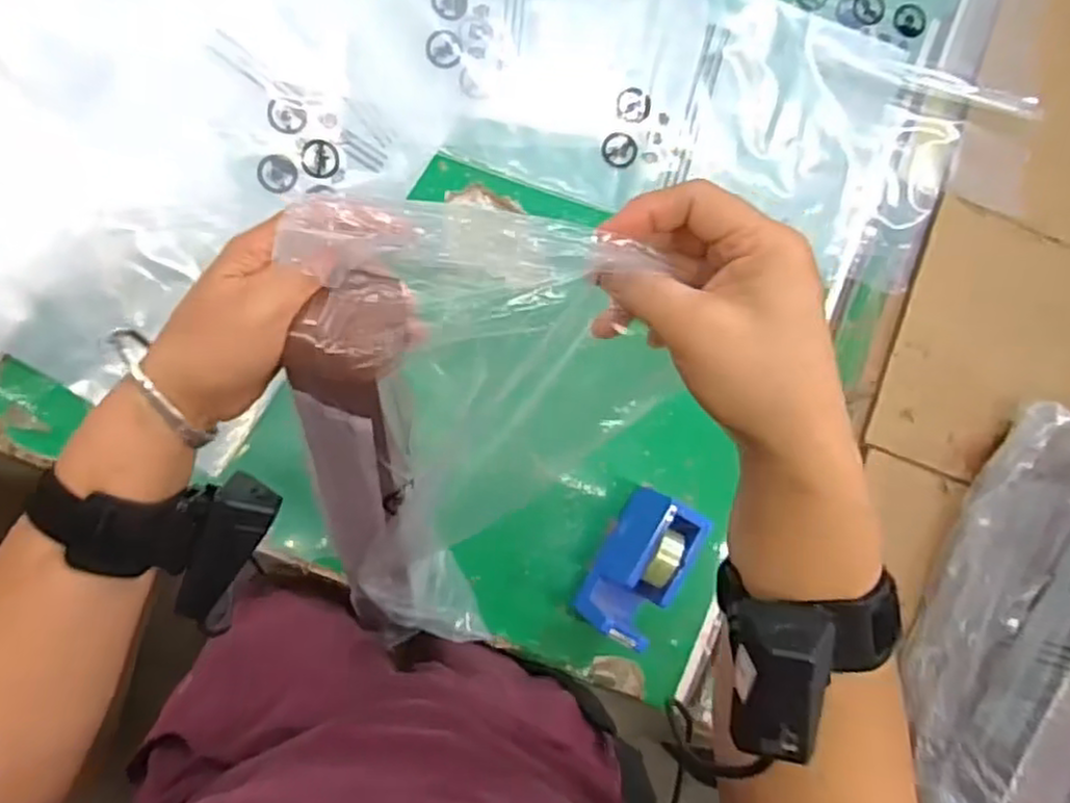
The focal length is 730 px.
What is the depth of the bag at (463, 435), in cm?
45.3
